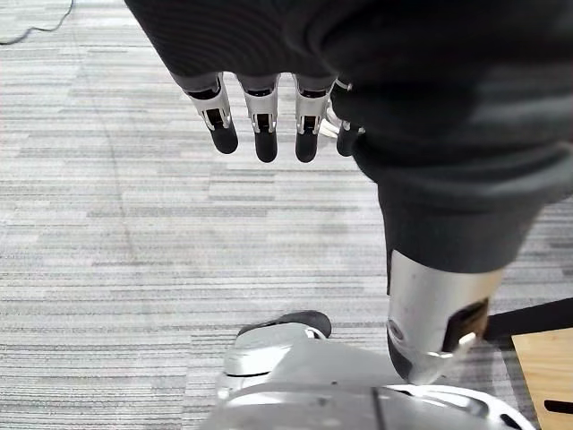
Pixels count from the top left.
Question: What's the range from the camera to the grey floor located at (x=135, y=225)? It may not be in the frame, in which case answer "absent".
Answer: 0.663 m

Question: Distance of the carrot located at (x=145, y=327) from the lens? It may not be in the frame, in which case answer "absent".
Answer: absent

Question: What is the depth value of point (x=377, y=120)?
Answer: 0.059 m

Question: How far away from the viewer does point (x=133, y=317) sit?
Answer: 0.565 m

